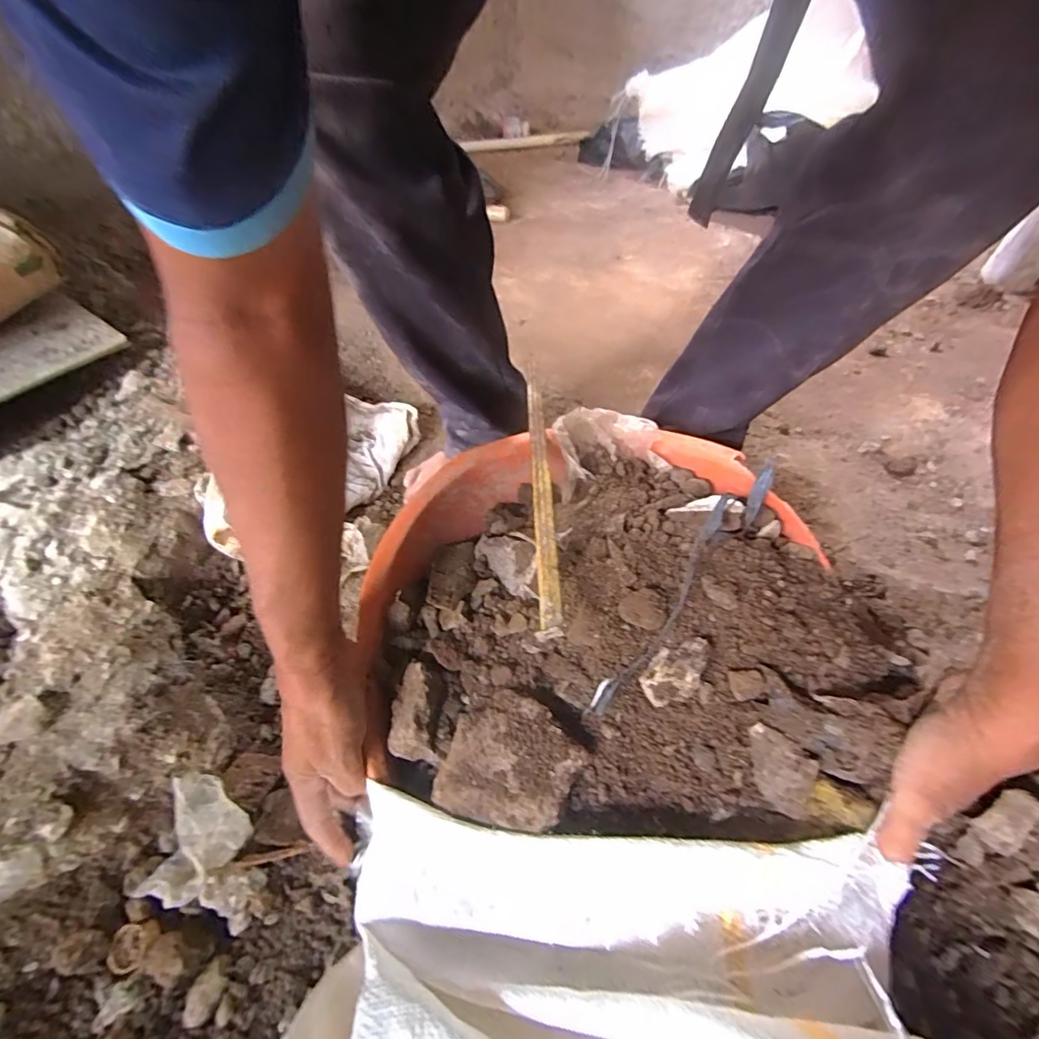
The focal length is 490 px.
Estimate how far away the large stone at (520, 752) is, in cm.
33.3
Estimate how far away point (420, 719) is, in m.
0.354
